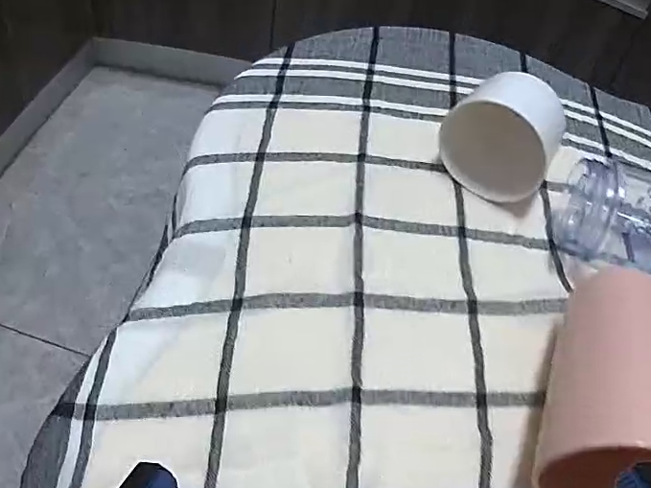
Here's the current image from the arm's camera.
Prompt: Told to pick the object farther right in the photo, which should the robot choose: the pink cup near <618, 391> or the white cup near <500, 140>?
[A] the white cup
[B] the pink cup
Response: [B]

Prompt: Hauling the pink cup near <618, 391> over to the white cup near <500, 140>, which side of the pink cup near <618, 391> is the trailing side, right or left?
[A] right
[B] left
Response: [A]

